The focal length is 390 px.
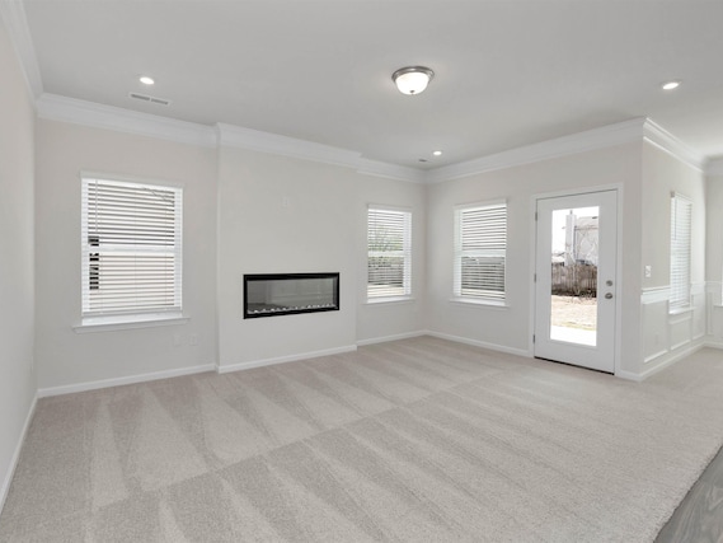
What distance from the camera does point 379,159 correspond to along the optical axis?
5.86m

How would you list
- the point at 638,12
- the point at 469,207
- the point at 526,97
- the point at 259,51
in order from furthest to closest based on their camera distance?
1. the point at 469,207
2. the point at 526,97
3. the point at 259,51
4. the point at 638,12

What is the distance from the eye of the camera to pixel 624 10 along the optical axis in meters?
2.32

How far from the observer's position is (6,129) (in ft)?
7.72

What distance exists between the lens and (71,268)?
3.73 m

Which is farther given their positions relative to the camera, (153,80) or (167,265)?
(167,265)

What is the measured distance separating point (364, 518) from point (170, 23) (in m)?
3.13

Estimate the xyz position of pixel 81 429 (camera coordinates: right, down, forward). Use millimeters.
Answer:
(-2136, 1202, 2961)

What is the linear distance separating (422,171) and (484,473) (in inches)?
200

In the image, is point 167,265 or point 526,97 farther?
point 167,265

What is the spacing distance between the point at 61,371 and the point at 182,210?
1.96 metres

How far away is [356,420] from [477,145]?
3750 millimetres

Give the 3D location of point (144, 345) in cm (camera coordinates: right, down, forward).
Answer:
(-231, 78, 412)

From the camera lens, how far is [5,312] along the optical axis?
2.32 metres

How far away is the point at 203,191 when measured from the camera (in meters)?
4.45

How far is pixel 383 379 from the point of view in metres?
4.27

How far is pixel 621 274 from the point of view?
4372 mm

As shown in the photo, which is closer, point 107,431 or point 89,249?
point 107,431

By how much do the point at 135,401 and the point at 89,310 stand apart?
1.06m

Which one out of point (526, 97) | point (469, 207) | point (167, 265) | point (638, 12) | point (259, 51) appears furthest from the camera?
point (469, 207)

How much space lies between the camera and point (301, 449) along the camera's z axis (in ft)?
8.90

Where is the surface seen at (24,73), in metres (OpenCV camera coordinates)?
(-2.54, -1.49, 2.92)

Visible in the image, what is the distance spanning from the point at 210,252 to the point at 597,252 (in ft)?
14.8
